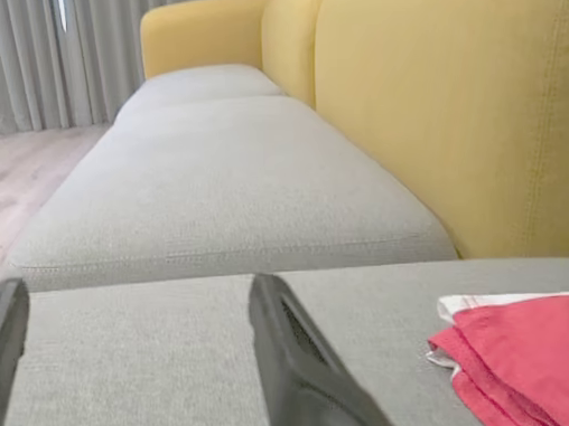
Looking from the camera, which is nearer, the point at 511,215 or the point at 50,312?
the point at 50,312

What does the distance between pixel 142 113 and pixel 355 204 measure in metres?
0.91

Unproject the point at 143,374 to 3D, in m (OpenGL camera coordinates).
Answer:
(-0.083, -0.099, -0.324)

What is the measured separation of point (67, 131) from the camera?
11.434ft

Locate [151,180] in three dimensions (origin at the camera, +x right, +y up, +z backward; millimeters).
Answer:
(-193, 50, -806)

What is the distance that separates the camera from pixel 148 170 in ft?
2.81

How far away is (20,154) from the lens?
289.0cm

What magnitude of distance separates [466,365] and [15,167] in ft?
8.82

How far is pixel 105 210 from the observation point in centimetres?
71.0

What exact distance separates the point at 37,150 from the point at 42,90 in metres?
0.78

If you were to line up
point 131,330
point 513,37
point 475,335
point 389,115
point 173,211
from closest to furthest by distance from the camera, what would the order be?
point 475,335 → point 131,330 → point 513,37 → point 173,211 → point 389,115

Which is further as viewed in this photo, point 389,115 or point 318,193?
point 389,115

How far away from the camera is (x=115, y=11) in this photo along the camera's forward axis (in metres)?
3.49

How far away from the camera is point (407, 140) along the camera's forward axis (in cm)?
89.3

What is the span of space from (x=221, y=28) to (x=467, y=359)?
8.700 ft

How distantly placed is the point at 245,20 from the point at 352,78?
5.511 feet

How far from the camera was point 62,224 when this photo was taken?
0.69 m

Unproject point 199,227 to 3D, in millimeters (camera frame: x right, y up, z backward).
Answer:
(-100, -17, -664)

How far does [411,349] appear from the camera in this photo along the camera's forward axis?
36.4 centimetres

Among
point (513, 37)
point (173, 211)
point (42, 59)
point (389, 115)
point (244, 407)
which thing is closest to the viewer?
point (244, 407)

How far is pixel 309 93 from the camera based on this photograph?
172.8 cm

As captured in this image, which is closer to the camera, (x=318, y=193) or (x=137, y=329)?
(x=137, y=329)

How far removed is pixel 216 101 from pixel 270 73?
878mm
